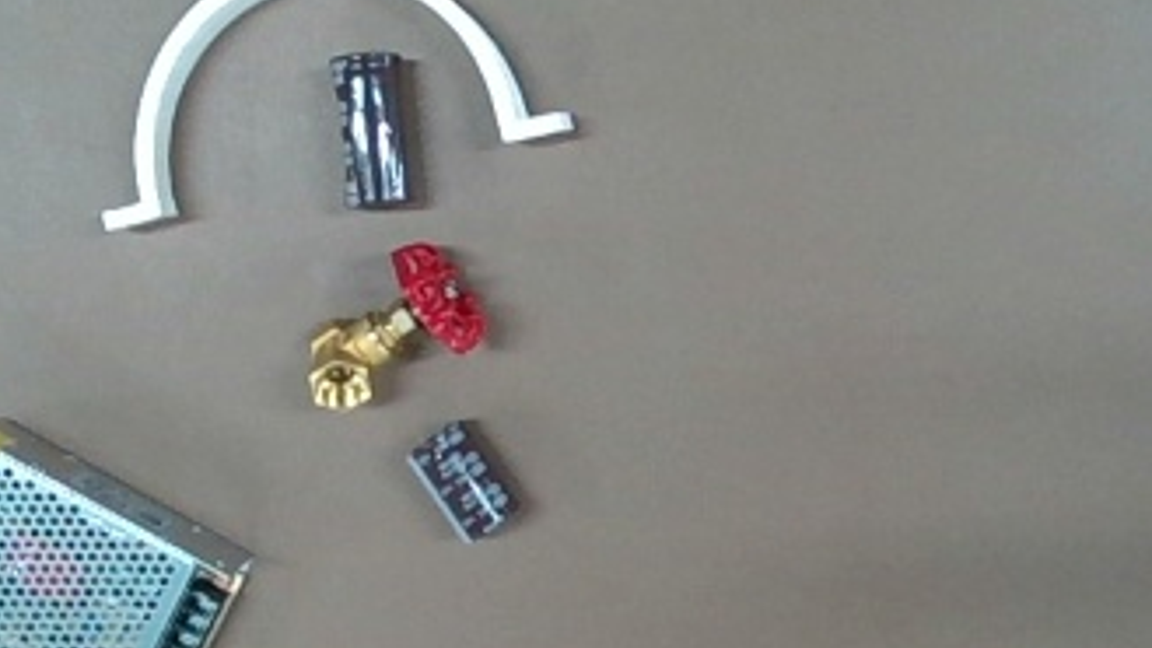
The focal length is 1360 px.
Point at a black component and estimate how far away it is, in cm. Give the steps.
Pixel: (372, 82)
Edges: (366, 52), (383, 209)
Size in pixels = √((383 − 366)² + (209 − 52)²) = 158 px
True size ≈ 6.4 cm
Distance = focal length × true size ÷ size in pixels = 1360 × 6.4 ÷ 158 = 55.1 cm
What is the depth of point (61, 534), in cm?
58.2
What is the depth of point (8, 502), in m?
0.580
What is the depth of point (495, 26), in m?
0.569
